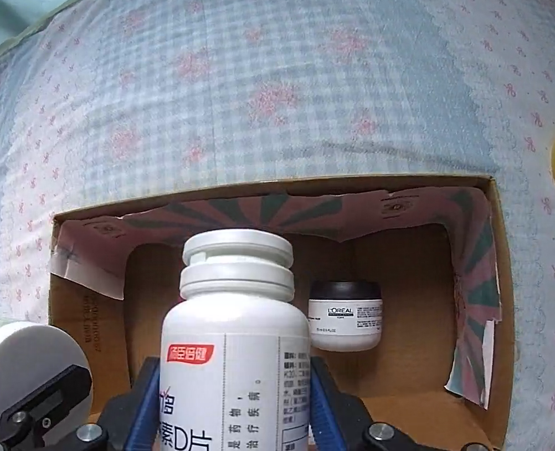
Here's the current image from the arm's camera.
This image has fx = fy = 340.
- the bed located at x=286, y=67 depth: 31.0 cm
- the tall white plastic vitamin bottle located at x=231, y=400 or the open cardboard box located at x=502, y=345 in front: the tall white plastic vitamin bottle
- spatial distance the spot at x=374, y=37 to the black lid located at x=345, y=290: 25.2 cm
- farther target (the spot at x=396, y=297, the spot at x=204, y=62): the spot at x=204, y=62
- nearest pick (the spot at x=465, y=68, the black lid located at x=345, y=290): the black lid located at x=345, y=290
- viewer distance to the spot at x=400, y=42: 29.1 cm
